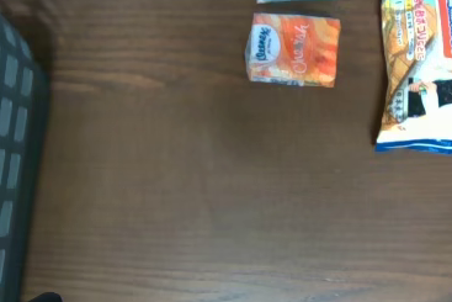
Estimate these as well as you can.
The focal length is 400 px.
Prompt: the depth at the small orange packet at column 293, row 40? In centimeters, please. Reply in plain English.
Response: Along the camera's viewing axis, the small orange packet at column 293, row 40 is 32.8 centimeters out.

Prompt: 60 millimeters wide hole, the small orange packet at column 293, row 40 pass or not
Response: no

